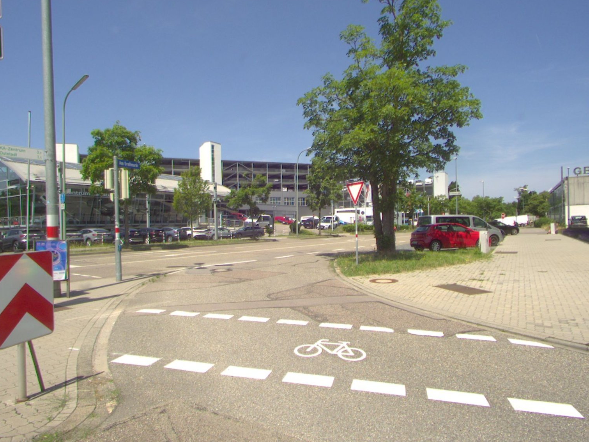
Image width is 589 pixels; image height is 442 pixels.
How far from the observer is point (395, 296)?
28.8ft

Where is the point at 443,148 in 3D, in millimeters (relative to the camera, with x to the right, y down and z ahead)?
(6221, -2936, 16475)

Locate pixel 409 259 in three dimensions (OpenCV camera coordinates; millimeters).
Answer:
(4208, 1370, 14296)

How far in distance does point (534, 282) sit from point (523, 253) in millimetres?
8984

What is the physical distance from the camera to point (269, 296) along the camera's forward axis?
28.1 ft

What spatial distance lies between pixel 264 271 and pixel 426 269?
539 centimetres

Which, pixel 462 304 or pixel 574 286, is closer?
pixel 462 304

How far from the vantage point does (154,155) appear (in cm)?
2451

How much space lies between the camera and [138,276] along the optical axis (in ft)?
39.3

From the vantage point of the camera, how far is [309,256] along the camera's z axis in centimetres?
1935

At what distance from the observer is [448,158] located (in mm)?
16306

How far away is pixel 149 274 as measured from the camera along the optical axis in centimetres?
1241

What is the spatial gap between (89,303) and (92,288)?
6.23 ft

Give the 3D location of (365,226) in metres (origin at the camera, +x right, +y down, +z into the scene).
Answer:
(11.62, 0.83, 64.17)

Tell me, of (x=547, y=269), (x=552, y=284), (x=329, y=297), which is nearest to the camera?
(x=329, y=297)

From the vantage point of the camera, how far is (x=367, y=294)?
29.7 feet

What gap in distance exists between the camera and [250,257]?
1911 cm

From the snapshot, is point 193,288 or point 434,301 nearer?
point 434,301

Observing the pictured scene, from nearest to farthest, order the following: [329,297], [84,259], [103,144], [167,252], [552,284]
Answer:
1. [329,297]
2. [552,284]
3. [84,259]
4. [167,252]
5. [103,144]

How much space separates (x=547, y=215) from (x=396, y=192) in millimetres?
78078

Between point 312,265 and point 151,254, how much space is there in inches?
407

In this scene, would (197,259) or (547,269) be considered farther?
(197,259)

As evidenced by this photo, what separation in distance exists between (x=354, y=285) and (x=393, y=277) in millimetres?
1552
